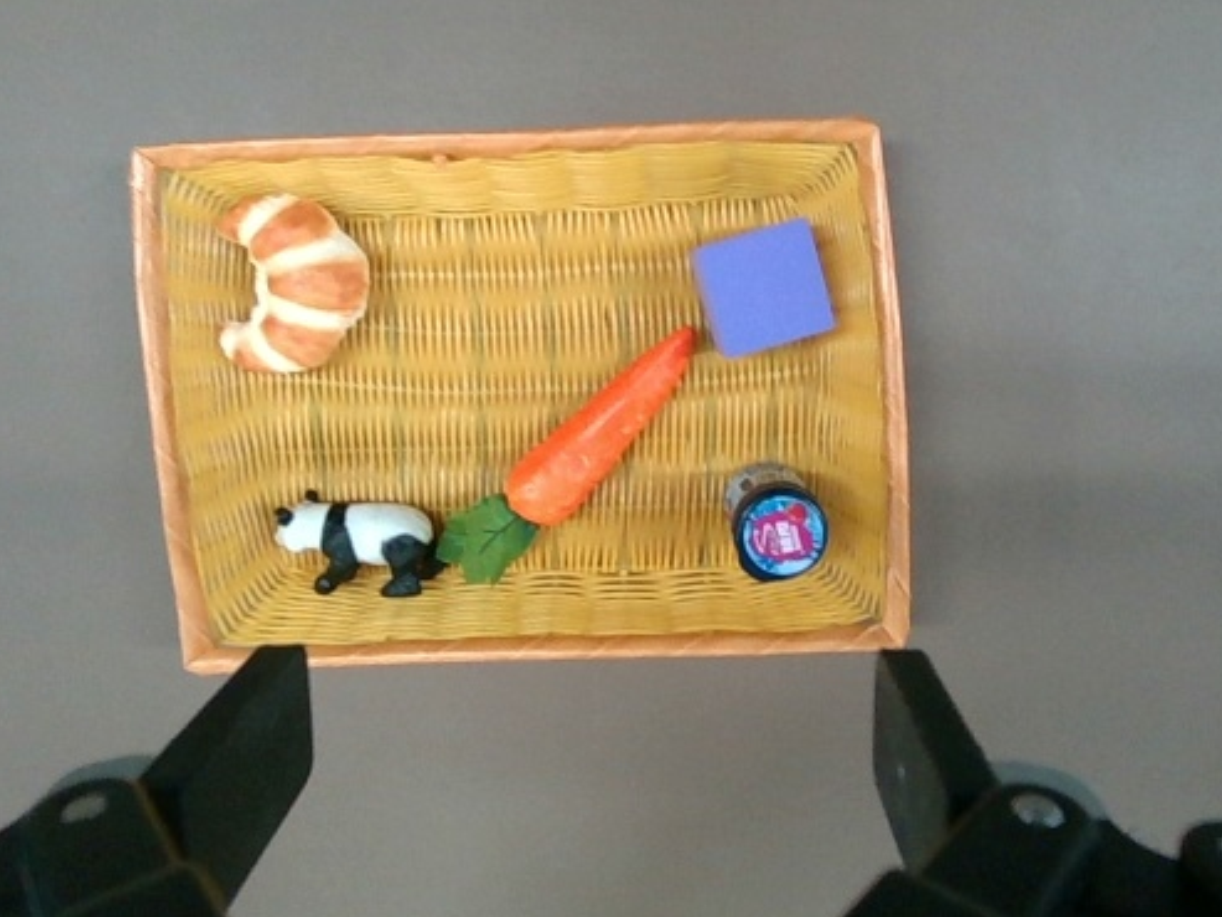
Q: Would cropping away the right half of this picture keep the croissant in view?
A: Yes.
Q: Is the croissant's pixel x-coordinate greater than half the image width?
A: No.
